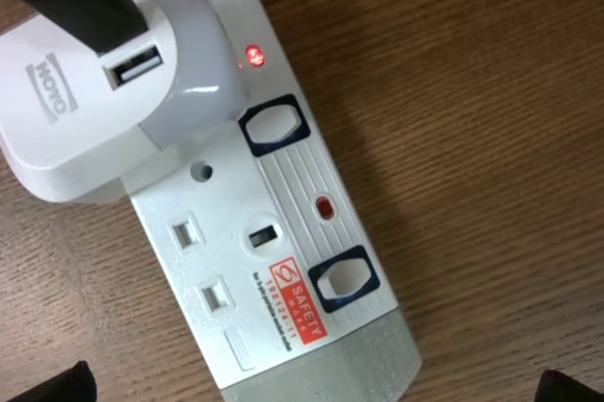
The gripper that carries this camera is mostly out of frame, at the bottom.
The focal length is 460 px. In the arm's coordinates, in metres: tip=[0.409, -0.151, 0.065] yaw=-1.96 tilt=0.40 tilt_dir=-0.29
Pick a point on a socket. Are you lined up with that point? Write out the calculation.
Socket: pixel (278, 270)
Where the gripper would land: (321, 329)
Error right in the image ≈ -0.014 m
Error up in the image ≈ 0.019 m
Image right, in the arm's axes = (cos(yaw), sin(yaw)) = (cos(-1.96), sin(-1.96)) = (-0.379, -0.925)
Image up, in the arm's axes = (-sin(yaw), cos(yaw)) = (0.925, -0.379)
Move = error right × image right + error up × image up = -0.014 × (-0.379, -0.925) + 0.019 × (0.925, -0.379) = (0.023, 0.006) m
New position = tip + move = (0.409, -0.151) + (0.023, 0.006) = (0.432, -0.145) m
Distance to move = √(0.023² + 0.006²) = 0.024 m
Lined up (within 0.02 m)? 0.024 ≥ 0.02, so no
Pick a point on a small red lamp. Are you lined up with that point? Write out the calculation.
Small red lamp: pixel (252, 55)
Where the gripper would land: (321, 329)
Error right in the image ≈ -0.023 m
Error up in the image ≈ 0.088 m
Image right, in the arm's axes = (cos(yaw), sin(yaw)) = (cos(-1.96), sin(-1.96)) = (-0.379, -0.925)
Image up, in the arm's axes = (-sin(yaw), cos(yaw)) = (0.925, -0.379)
Move = error right × image right + error up × image up = -0.023 × (-0.379, -0.925) + 0.088 × (0.925, -0.379) = (0.090, -0.012) m
New position = tip + move = (0.409, -0.151) + (0.090, -0.012) = (0.499, -0.163) m
Distance to move = √(0.090² + (-0.012)²) = 0.091 m
Lined up (within 0.02 m)? 0.091 ≥ 0.02, so no
